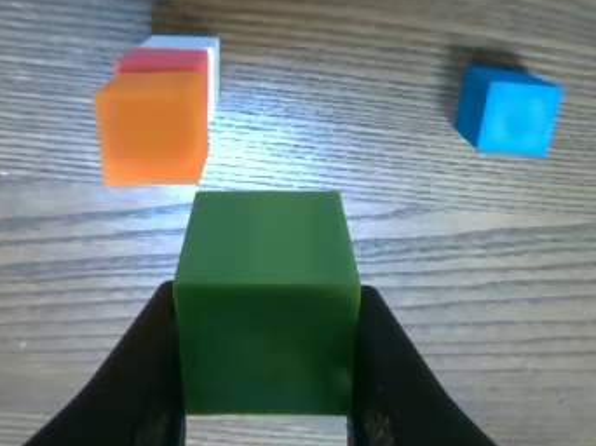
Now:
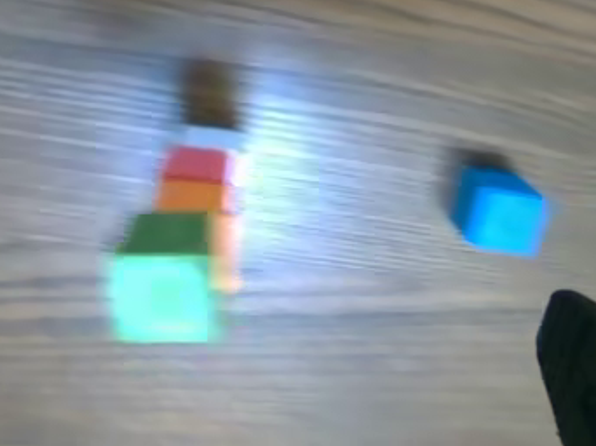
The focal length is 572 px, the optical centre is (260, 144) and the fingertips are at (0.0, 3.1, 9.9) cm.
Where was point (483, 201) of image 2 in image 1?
[488, 96]
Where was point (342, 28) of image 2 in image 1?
out of view
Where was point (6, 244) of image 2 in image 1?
out of view
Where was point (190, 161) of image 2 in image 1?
[162, 56]
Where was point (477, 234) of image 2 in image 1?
[483, 137]
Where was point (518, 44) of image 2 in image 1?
out of view
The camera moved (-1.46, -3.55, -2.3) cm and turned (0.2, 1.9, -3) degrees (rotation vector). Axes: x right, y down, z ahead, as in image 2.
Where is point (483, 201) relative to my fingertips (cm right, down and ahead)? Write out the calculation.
In image 1: (488, 96)
Lens distortion: small
Without the rotation = (488, 96) rotated by (-0.2, -1.9, 3) degrees = (468, 110)
Shift in y = 110 - 201 = -91 px
Pixels from centre = 110 - 144 = -34 px
Depth = (focal length × move down - pixels from centre × move ahead) / shift = (572 × (-3.55) - (-34) × (-2.3)) / (-91) = (-2030.6 - 78.2) / (-91) = -2108.8 / (-91) = 23.2 cm
Right of the camera = (x - centre x) × depth / focal length = (483 - 260) × 23.2 / 572 = 9.0 cm
Down from the camera = (y - centre y) × depth / focal length = (201 - 144) × 23.2 / 572 = 2.3 cm
Offset = (right, down, depth) - fingertips = (9.0, 2.3, 23.2) - (0.0, 3.1, 9.9) = (9.0, -0.8, 13.3) cm
Between the fingers? no
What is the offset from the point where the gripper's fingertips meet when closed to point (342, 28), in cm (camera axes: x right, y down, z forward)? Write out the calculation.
In image 1: out of view, so can't triangulate
Estimated depth ≈ 22.7 cm
Right of the camera = (x - centre x) × depth / focal length = (342 - 260) × 22.7 / 572 = 3.3 cm
Down from the camera = (y - centre y) × depth / focal length = (28 - 144) × 22.7 / 572 = -4.6 cm
Offset = (right, down, depth) - fingertips = (3.3, -4.6, 22.7) - (0.0, 3.1, 9.9) = (3.3, -7.7, 12.8) cm
Between the fingers? no
